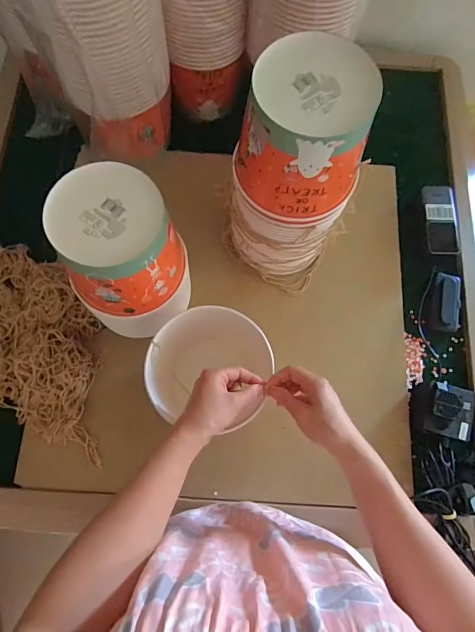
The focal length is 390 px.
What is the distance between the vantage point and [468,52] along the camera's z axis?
1.022m

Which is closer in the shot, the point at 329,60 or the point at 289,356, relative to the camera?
the point at 329,60

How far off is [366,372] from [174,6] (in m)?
0.611

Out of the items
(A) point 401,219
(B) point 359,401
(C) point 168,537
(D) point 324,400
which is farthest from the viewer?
(A) point 401,219

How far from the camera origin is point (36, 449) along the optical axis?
60.0cm

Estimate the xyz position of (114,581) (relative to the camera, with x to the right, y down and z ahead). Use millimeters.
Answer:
(-107, 233, 344)

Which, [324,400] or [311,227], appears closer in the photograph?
[324,400]

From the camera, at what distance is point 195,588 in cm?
30.0

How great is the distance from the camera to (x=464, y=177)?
2.446 ft

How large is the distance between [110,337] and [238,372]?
0.256m

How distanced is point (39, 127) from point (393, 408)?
800 millimetres

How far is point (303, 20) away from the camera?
1.745 feet

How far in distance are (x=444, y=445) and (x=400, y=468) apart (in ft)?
0.248

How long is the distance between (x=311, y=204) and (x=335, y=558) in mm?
382

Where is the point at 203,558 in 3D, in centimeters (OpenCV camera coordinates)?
(-3.1, 22.0, 35.6)

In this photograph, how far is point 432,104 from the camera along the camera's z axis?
2.497 feet

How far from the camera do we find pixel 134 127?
605mm

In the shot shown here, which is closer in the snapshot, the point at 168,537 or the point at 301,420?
the point at 168,537

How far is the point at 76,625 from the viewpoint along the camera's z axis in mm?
317

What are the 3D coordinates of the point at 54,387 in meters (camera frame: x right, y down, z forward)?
(-0.271, 0.106, 0.584)

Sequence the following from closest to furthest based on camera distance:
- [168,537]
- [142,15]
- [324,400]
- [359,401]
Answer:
1. [168,537]
2. [324,400]
3. [142,15]
4. [359,401]

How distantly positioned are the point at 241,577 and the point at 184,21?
0.699 meters

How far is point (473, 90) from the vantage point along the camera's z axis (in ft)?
3.496
